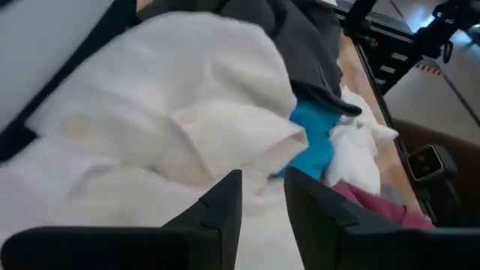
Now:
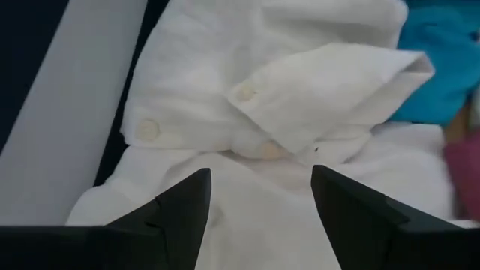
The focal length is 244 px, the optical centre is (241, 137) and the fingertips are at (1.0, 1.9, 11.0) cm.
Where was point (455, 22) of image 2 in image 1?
[317, 122]
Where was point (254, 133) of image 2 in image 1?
[184, 153]
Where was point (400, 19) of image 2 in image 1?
[292, 104]
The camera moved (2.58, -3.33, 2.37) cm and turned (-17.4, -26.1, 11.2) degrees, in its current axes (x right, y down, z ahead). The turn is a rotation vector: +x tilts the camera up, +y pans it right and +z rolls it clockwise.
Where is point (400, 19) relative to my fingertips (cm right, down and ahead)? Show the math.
Match in image 1: (292, 104)
Lens distortion: too large to triangulate
Depth by eye ≈ 15.4 cm
Right of the camera ≈ 10.1 cm
Down from the camera ≈ -7.6 cm
Offset = (right, down, depth) - fingertips = (10.1, -7.6, 15.4) - (1.0, 1.9, 11.0) = (9.1, -9.5, 4.4) cm
Would the fingertips close on that exact spot? no
